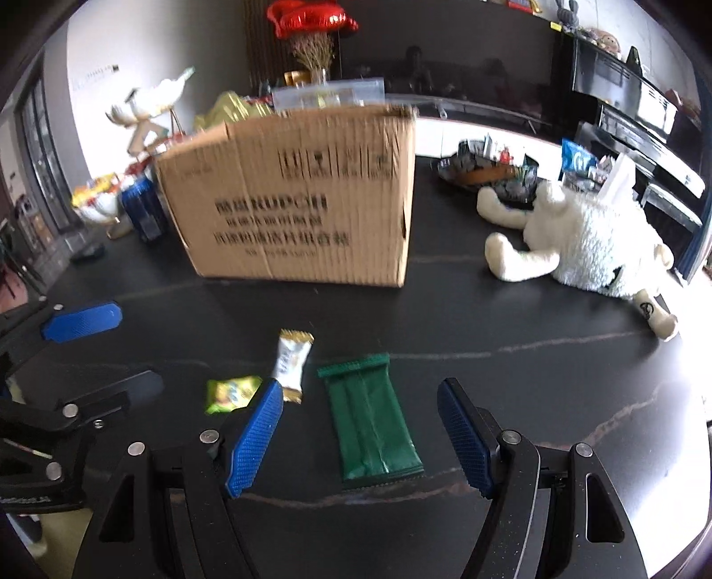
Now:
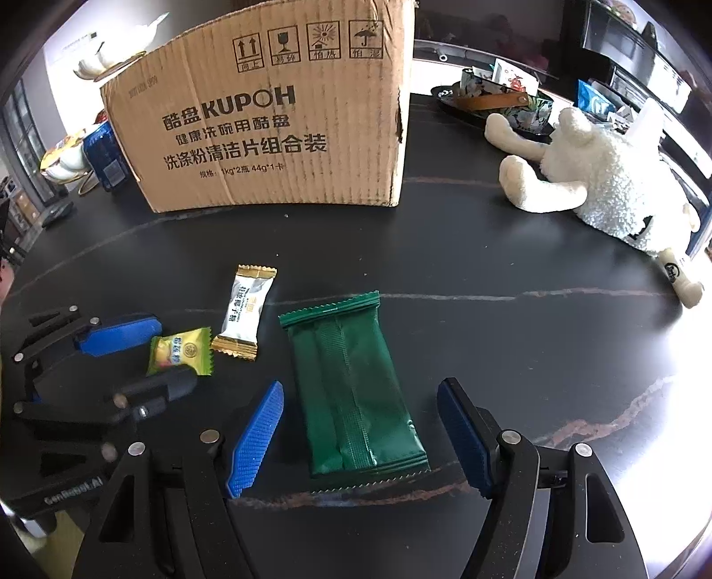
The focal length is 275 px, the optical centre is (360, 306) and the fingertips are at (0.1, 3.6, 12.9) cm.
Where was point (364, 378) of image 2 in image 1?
[379, 413]
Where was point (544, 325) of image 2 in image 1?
[517, 372]
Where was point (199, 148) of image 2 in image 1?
[246, 231]
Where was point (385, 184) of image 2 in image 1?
[393, 271]
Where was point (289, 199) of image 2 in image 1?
[319, 278]
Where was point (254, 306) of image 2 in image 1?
[297, 362]
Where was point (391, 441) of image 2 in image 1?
[398, 456]
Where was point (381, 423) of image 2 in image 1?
[391, 443]
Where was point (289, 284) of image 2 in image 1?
[323, 348]
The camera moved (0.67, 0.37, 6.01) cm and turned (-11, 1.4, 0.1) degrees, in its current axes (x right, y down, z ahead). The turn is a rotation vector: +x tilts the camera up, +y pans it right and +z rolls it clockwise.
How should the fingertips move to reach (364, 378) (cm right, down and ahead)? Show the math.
In image 1: (379, 413)
Lens distortion: too large to triangulate
Estimated depth ≈ 12.3 cm
Right of the camera = (x − centre x) × depth ÷ focal length = (364 − 360) × 12.3 ÷ 275 = 0.2 cm
Down from the camera = (y − centre y) × depth ÷ focal length = (378 − 306) × 12.3 ÷ 275 = 3.2 cm
Offset = (right, down, depth) − fingertips = (0.2, 3.2, 12.3) − (0.1, 3.6, 12.9) = (0.1, -0.4, -0.6) cm
Between the fingers? yes
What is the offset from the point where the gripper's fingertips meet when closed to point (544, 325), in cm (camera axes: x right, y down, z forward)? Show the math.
In image 1: (517, 372)
Lens distortion: too large to triangulate
Estimated depth ≈ 14.5 cm
Right of the camera ≈ 11.7 cm
Down from the camera ≈ 1.2 cm
Offset = (right, down, depth) − fingertips = (11.7, 1.2, 14.5) − (0.1, 3.6, 12.9) = (11.6, -2.4, 1.6) cm
Between the fingers? no
